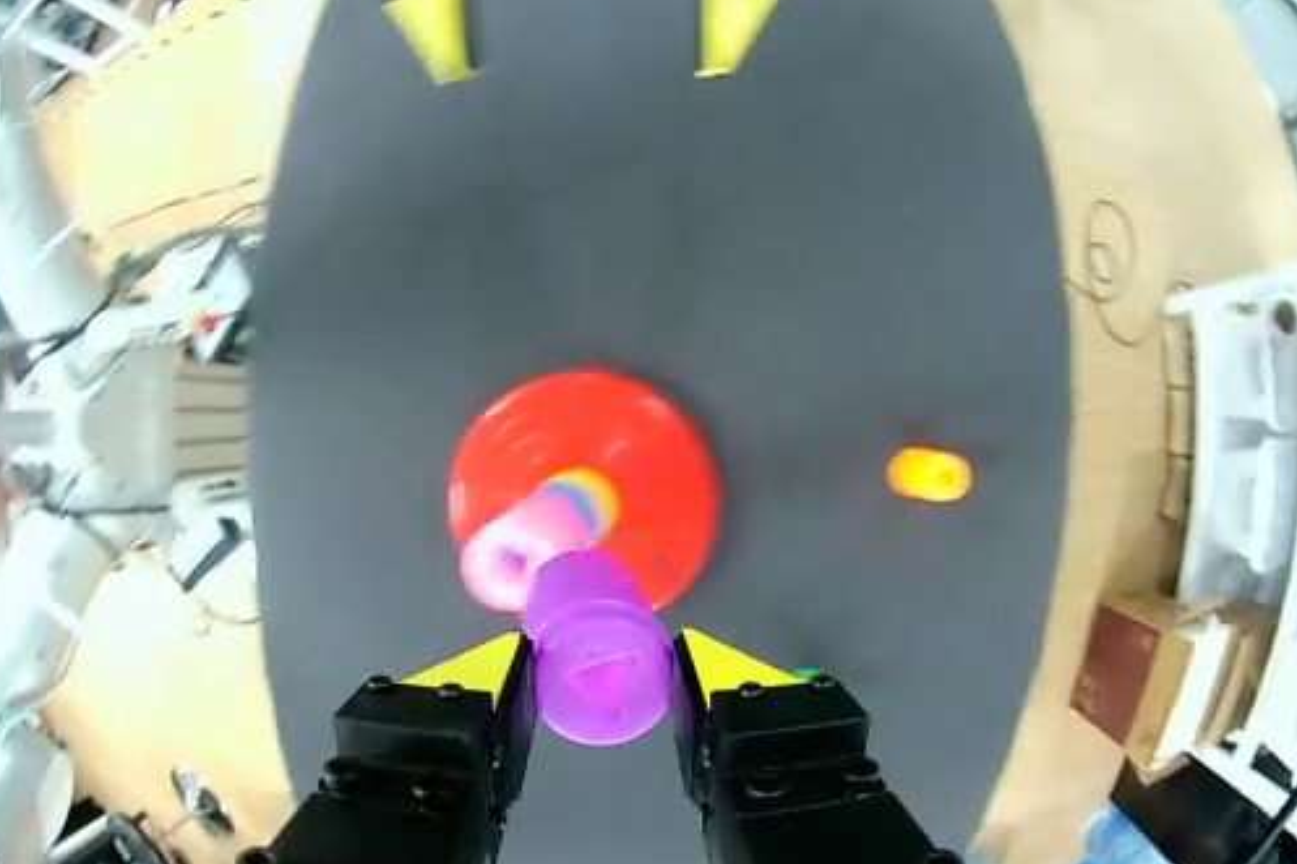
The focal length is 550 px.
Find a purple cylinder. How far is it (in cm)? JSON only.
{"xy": [596, 632], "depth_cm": 10.8}
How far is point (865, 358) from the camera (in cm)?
33.9
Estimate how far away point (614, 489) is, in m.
0.33
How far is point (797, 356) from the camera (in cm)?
34.4
